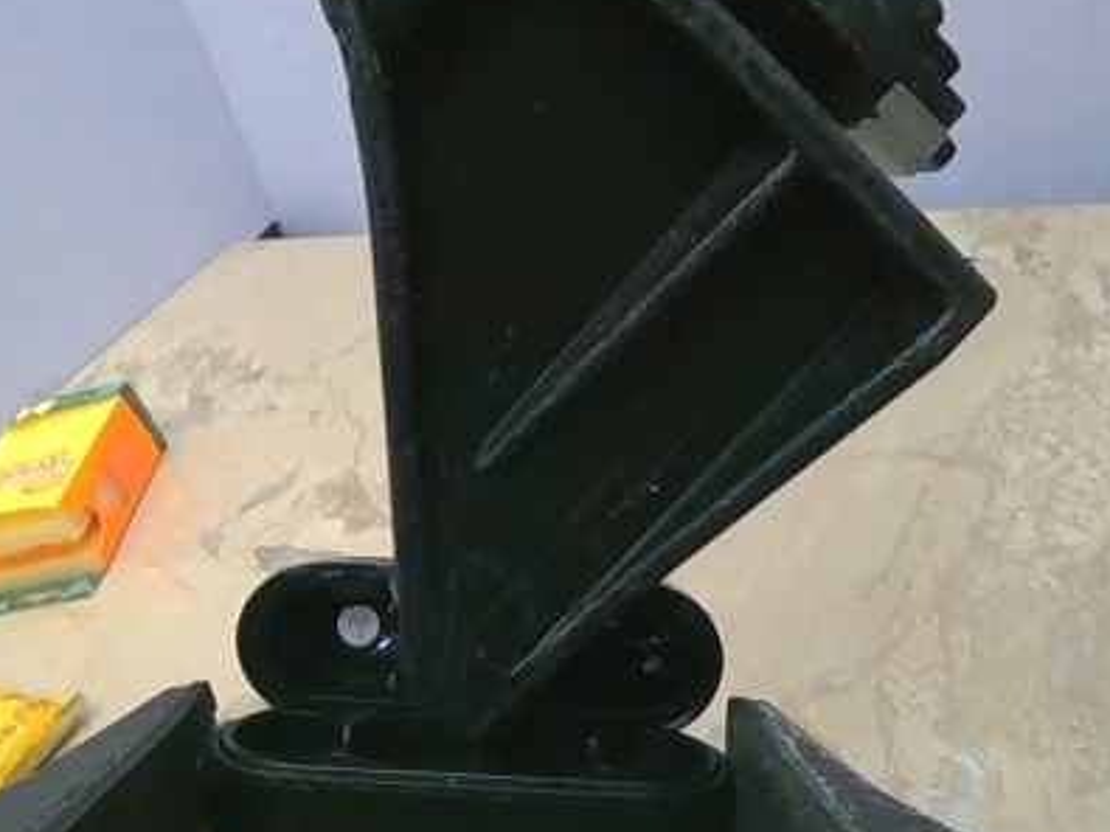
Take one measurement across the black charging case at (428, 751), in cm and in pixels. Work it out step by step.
Real size ≈ 6.2 cm
Opposite edges: (215, 743), (723, 764)
Size in the image = √((723 − 215)² + (764 − 743)²) = 508 px
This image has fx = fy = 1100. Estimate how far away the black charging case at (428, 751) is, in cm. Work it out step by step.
Distance = focal length × real size ÷ size in the image = 1100 × 6.2 ÷ 508 = 13.4 cm
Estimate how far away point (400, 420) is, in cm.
11.8
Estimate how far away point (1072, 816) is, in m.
0.322
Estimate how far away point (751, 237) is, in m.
0.109
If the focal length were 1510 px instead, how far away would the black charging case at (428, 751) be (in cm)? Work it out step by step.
Distance = focal length × real size ÷ size in the image = 1510 × 6.2 ÷ 508 = 18.4 cm
